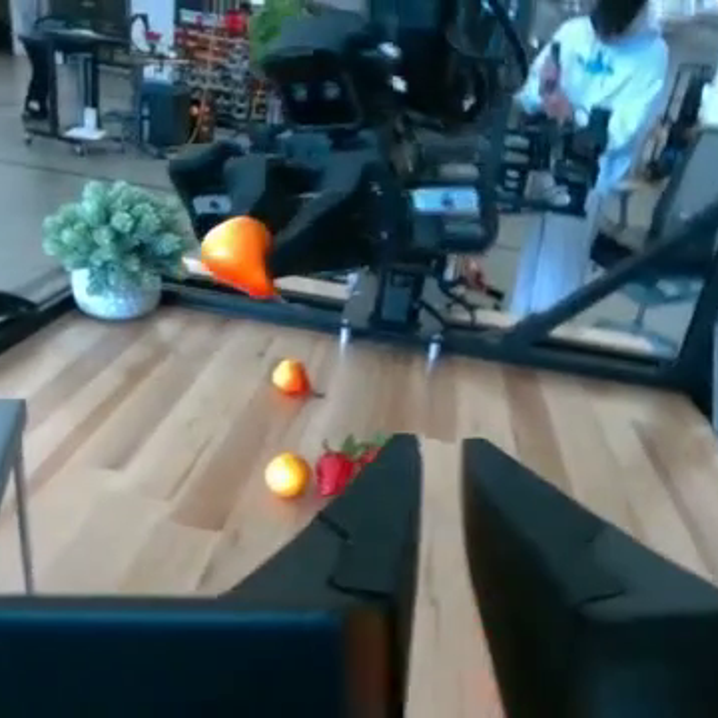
Give your best guess for how wide the small orange-red pear at pixel (238, 240) is. A rough figure will do. Tell me briefly.
Answer:
Close to 3 cm.
Order the small orange fruit at pixel (286, 469) and the small orange-red pear at pixel (238, 240) by distance to the camera: which is closest? Tell me briefly.
Answer:
Looks like the small orange-red pear.
How much distance lies between the small orange-red pear at pixel (238, 240) and the small orange fruit at pixel (286, 469), point to point? A rough figure will do. Tell me briefly.
Answer:
I get 25 cm.
